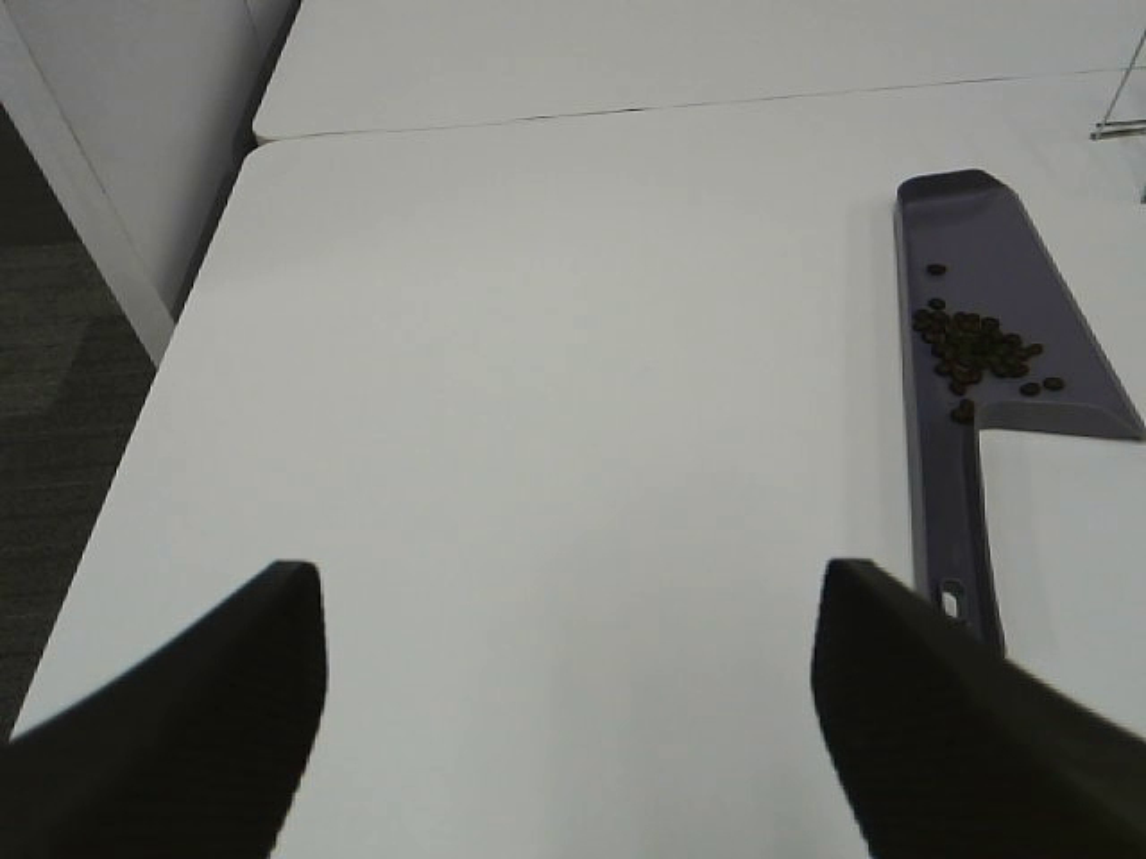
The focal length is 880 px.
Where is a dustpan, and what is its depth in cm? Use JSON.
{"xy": [1003, 287], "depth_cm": 53.0}
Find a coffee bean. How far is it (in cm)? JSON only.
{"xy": [976, 349], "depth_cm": 49.5}
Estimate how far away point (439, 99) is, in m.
0.702
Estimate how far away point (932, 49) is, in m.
0.702
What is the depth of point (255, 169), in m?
0.657
